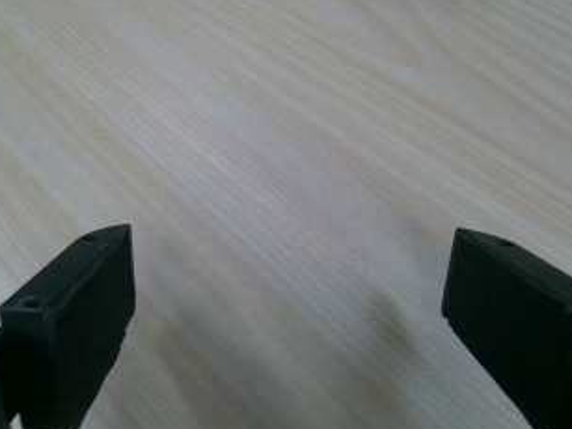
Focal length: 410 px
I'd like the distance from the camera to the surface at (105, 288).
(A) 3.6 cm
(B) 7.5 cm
(B) 7.5 cm

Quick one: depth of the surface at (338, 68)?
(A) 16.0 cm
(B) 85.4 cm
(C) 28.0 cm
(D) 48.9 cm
(A) 16.0 cm

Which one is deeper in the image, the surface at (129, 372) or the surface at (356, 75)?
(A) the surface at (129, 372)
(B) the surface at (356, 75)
(B) the surface at (356, 75)

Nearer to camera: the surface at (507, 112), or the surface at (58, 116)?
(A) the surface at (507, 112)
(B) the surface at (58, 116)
(B) the surface at (58, 116)

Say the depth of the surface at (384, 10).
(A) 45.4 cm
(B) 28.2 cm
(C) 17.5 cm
(C) 17.5 cm

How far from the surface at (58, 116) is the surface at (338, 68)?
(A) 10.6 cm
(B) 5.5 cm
(A) 10.6 cm

